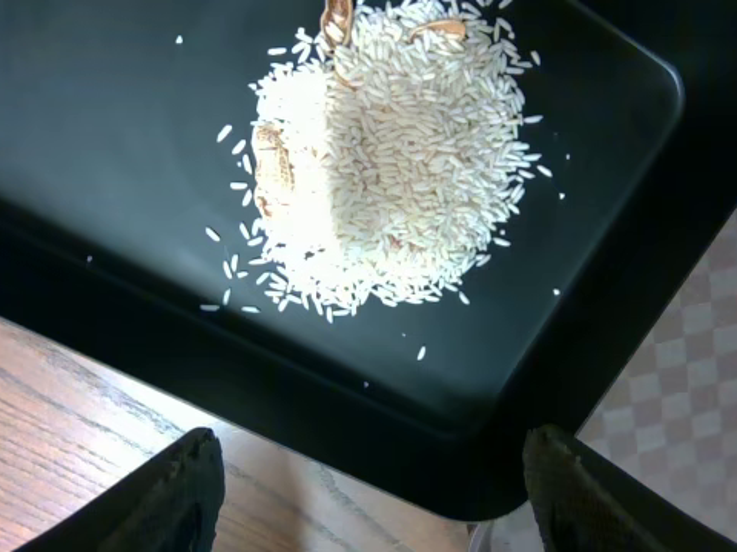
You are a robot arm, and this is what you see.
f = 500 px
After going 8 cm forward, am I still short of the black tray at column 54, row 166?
Yes
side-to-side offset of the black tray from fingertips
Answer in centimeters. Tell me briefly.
That's 11.2 cm to the left.
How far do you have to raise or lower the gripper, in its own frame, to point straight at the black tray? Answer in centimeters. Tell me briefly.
3.0 cm up.
